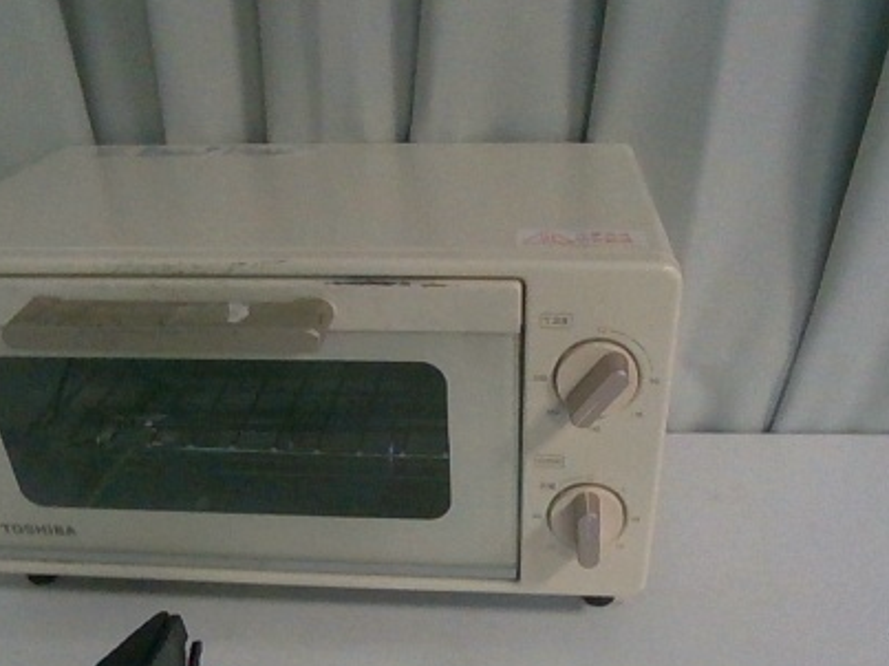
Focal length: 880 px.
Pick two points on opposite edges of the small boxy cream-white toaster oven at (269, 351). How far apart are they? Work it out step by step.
True size ≈ 24.8 cm
Opposite edges: (269, 146), (269, 581)
Apparent size = 581 − 146 = 435 px
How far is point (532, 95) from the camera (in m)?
0.511
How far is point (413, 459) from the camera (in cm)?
41.0
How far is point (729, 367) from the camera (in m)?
0.600
